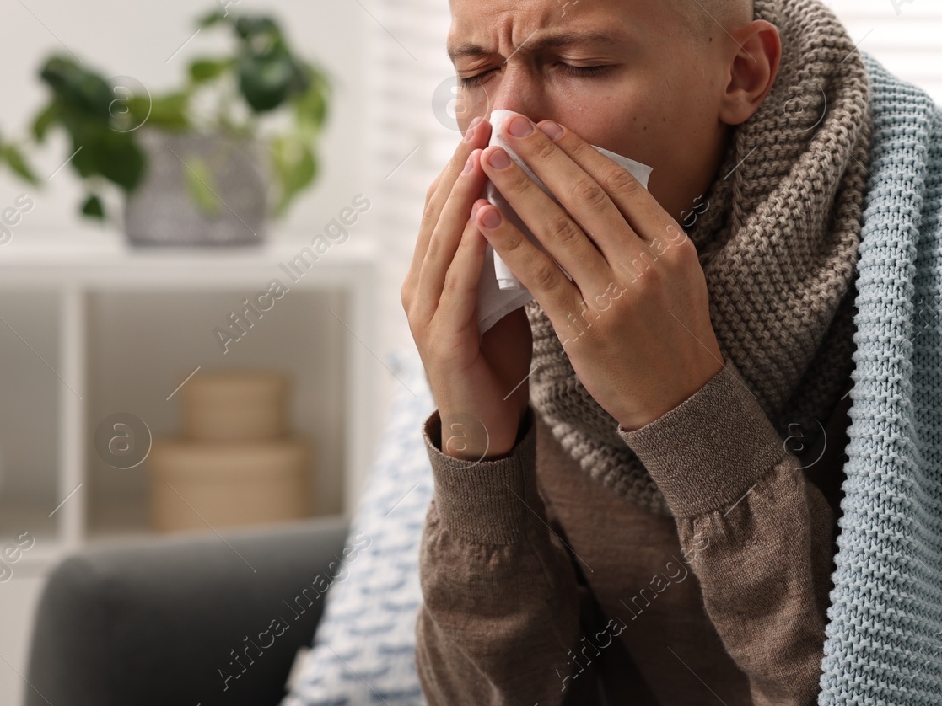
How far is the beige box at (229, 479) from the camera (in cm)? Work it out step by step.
Opposite edges: (151, 486), (310, 479)
Real size ≈ 30.1 cm
Apparent size = √((310 - 151)² + (486 - 479)²) = 159 px
Focal length ≈ 1060 px
Depth = focal length × real size / apparent size = 1060 × 30.1 / 159 = 200.7 cm
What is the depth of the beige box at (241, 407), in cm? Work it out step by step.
Opposite edges: (182, 407), (286, 407)
Real size ≈ 20.2 cm
Apparent size = 286 - 182 = 104 px
Depth = focal length × real size / apparent size = 1060 × 20.2 / 104 = 205.9 cm
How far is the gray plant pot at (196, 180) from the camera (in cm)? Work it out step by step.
Opposite edges: (125, 199), (267, 198)
Real size ≈ 27.0 cm
Apparent size = √((267 - 125)² + (199 - 198)²) = 142 px
Depth = focal length × real size / apparent size = 1060 × 27.0 / 142 = 201.5 cm
